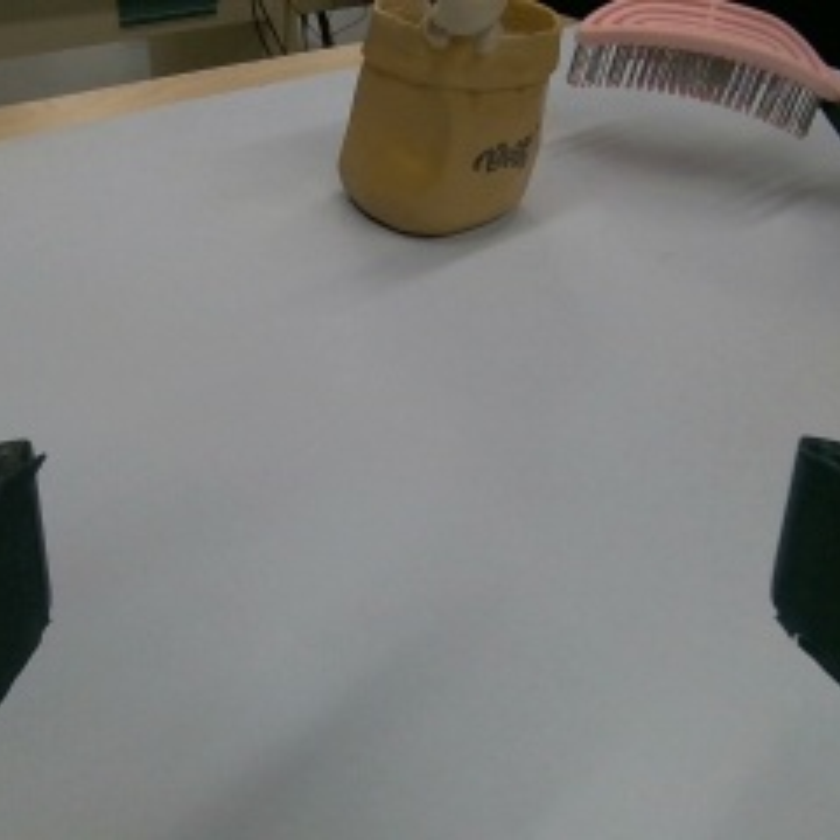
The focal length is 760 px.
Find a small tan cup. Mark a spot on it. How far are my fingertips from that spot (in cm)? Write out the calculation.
Where the fingertips would meet: at (394, 471), depth ≈ 11.4 cm
Small tan cup: at (439, 148), depth ≈ 28.9 cm
Ahead = object depth − fingertip depth = 28.9 − 11.4 = 17.5 cm
Right of the fingertips ≈ 3.2 cm
Down from the fingertips ≈ -11.1 cm
Distance = √(ahead² + right² + down²) = √(17.5² + 3.2² + (-11.1)²) = 21.0 cm
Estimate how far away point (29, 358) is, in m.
0.240
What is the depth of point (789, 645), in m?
0.178
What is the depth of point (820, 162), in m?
0.409
